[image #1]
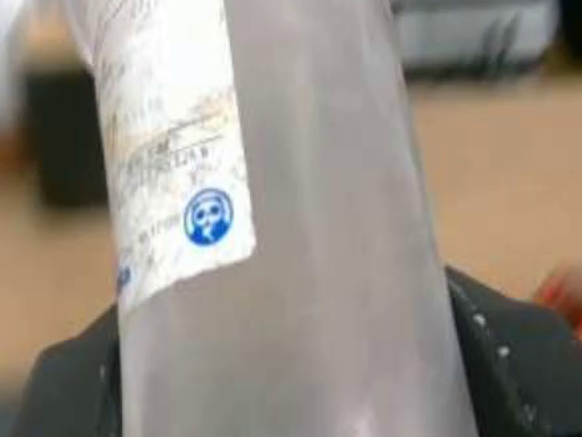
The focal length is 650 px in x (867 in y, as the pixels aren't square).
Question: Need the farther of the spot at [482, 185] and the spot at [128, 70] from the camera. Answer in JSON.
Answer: {"result": "spot at [482, 185]"}

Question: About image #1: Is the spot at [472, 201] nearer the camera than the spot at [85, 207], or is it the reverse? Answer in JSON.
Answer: {"result": "spot at [85, 207]"}

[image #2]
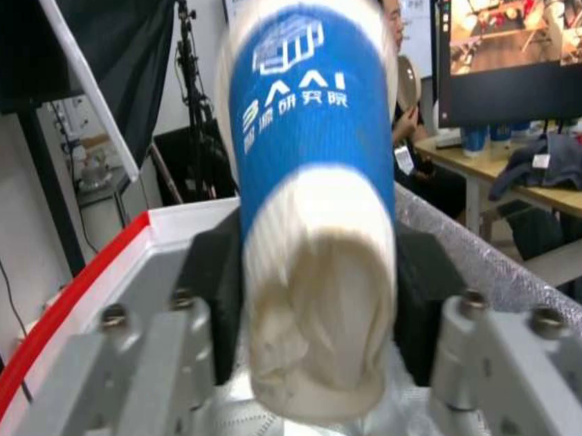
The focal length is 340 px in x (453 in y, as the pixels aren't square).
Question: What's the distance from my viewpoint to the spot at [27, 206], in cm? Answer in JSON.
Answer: {"result_cm": 97.7}

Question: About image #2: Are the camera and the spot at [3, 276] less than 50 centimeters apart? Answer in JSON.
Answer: {"result": false}

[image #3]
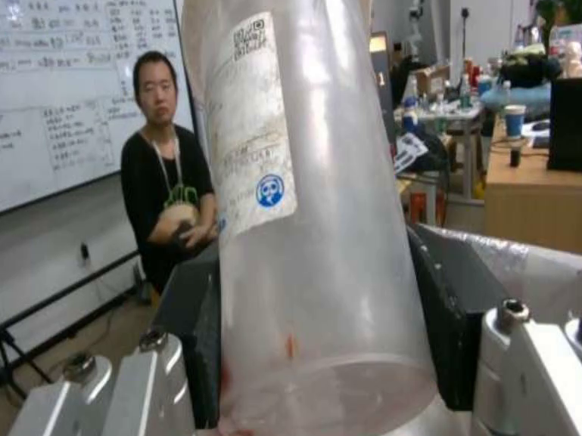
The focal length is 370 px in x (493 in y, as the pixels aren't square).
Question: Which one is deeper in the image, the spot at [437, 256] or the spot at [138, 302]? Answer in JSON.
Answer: {"result": "spot at [138, 302]"}

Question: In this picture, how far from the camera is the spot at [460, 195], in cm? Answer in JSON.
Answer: {"result_cm": 357.5}

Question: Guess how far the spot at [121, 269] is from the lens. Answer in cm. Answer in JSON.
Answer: {"result_cm": 268.1}

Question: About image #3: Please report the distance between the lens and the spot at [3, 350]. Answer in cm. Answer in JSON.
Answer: {"result_cm": 197.9}

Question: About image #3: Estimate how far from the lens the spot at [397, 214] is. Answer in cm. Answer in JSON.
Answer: {"result_cm": 9.7}

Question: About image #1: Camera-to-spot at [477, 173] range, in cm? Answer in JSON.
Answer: {"result_cm": 49.2}

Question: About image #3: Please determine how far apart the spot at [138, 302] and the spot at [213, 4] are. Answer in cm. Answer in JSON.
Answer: {"result_cm": 285.0}

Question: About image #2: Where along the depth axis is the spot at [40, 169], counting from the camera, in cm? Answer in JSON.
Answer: {"result_cm": 106.4}

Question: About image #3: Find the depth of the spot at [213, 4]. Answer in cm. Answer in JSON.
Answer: {"result_cm": 11.9}

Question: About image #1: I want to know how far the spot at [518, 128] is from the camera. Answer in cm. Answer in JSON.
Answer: {"result_cm": 55.6}

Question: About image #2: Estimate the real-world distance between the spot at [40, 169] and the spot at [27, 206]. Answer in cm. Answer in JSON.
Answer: {"result_cm": 13.0}

